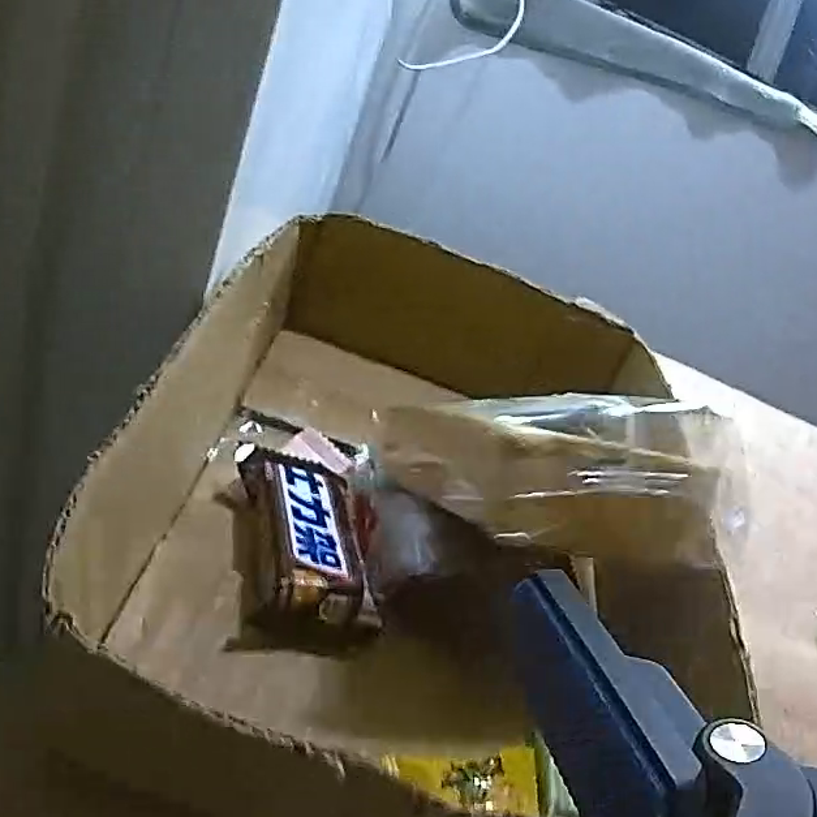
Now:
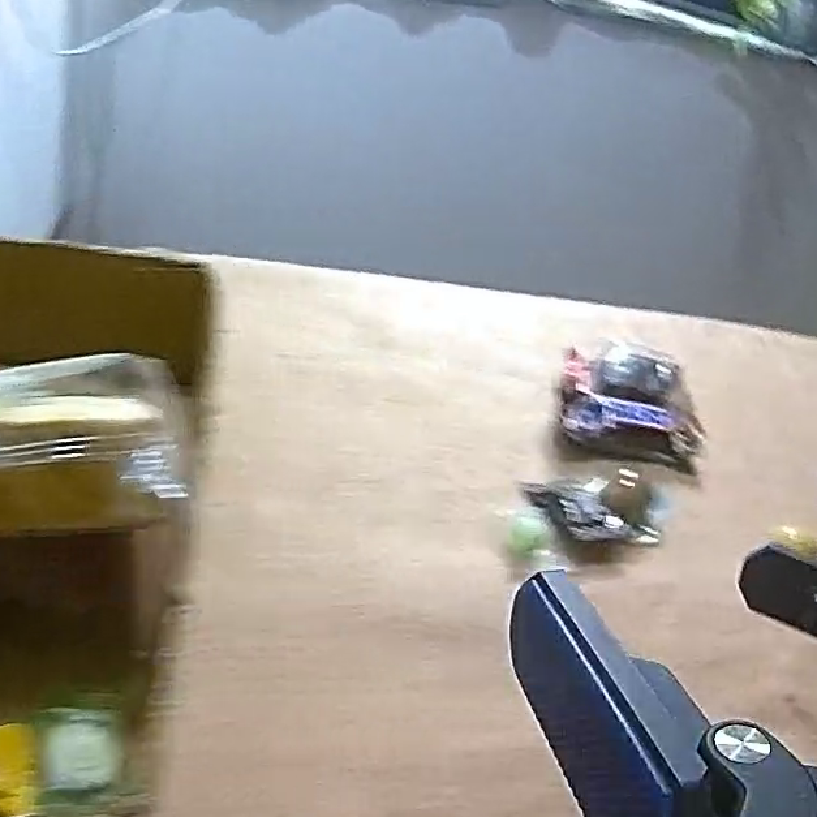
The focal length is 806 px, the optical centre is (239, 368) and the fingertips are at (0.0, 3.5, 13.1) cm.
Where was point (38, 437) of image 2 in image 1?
[645, 473]
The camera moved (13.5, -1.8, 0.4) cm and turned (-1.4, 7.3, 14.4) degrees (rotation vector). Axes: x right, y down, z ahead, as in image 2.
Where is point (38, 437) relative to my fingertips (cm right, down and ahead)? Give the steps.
Same point in image 1: (645, 473)
Lens distortion: too large to triangulate
Depth: about 19.8 cm
Right of the camera: about -5.1 cm
Down from the camera: about 1.7 cm
From the fingertips = (right, down, depth) - fingertips = (-5.1, 1.7, 19.8) - (0.0, 3.5, 13.1) = (-5.1, -1.8, 6.7) cm
Between the fingers? no
